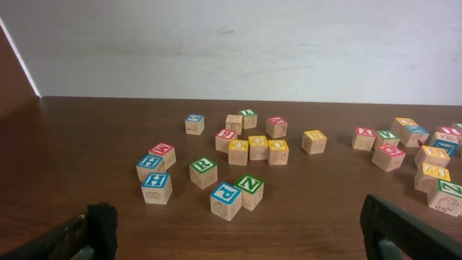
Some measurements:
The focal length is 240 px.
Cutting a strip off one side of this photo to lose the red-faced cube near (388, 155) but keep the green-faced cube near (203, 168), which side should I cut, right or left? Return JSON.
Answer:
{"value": "right"}
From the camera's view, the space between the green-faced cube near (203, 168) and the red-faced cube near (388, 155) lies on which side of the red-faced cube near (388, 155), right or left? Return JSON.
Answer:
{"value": "left"}
